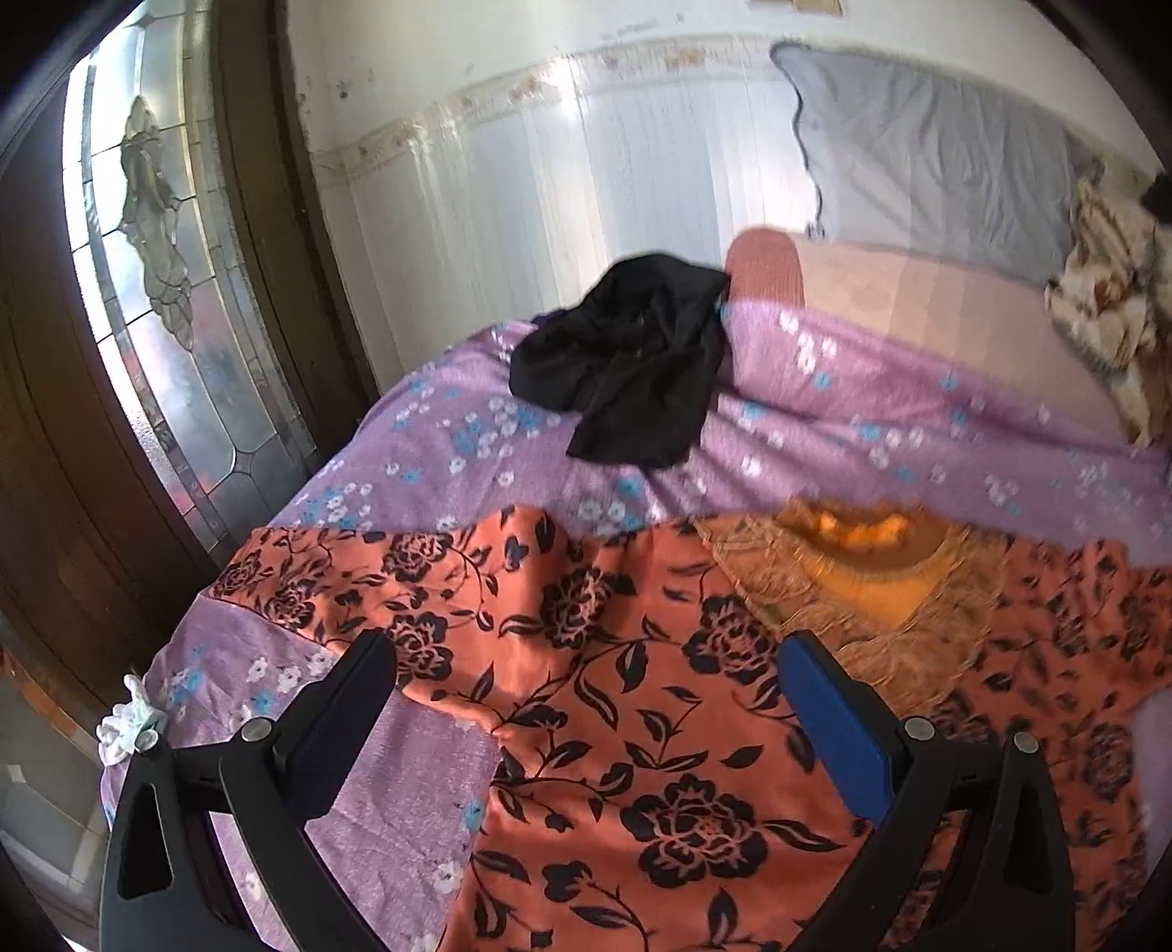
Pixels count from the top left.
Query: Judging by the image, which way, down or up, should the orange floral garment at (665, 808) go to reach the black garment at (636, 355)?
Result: up
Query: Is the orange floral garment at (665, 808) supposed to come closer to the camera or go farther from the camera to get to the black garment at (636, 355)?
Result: farther
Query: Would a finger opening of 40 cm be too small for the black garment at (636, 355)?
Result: No.
